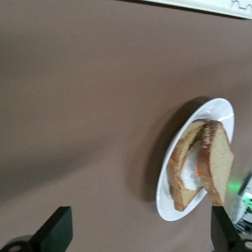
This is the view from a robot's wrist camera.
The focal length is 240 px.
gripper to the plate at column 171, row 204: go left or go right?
right
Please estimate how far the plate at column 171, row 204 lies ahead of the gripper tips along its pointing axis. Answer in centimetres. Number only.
23.1
